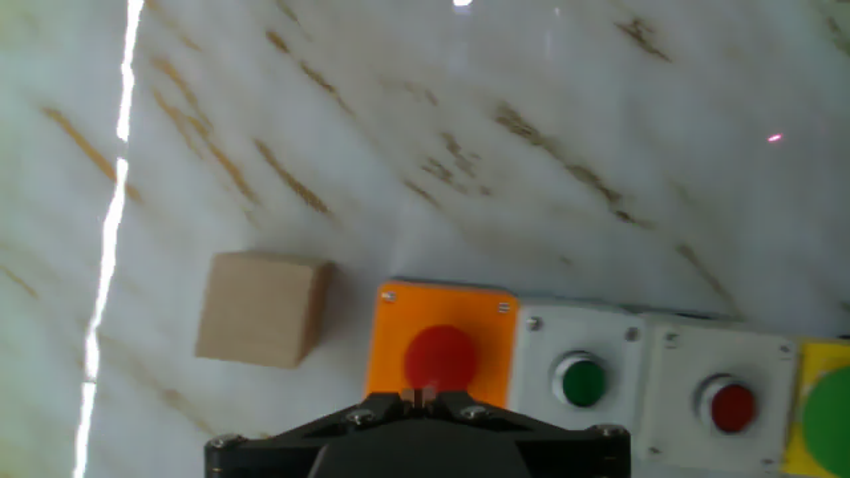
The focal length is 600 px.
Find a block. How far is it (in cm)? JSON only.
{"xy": [260, 310], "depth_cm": 34.0}
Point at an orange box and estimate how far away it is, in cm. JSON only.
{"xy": [442, 357], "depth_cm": 30.9}
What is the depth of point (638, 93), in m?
0.391
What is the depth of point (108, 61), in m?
0.394
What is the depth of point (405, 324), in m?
0.332
